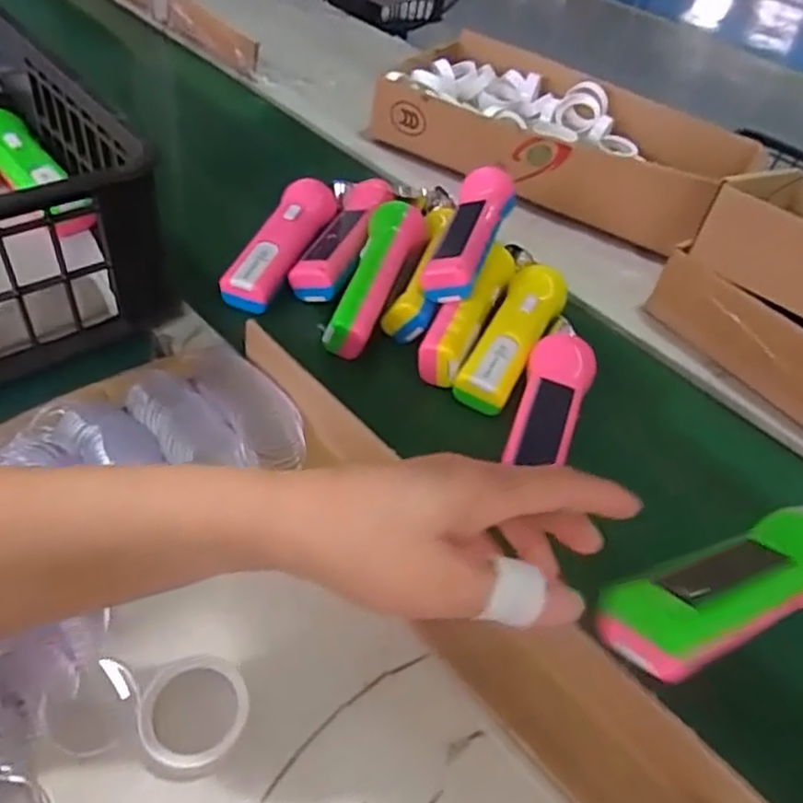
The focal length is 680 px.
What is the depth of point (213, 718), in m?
0.331
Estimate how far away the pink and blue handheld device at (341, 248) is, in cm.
63.3
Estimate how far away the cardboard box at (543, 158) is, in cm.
80.9
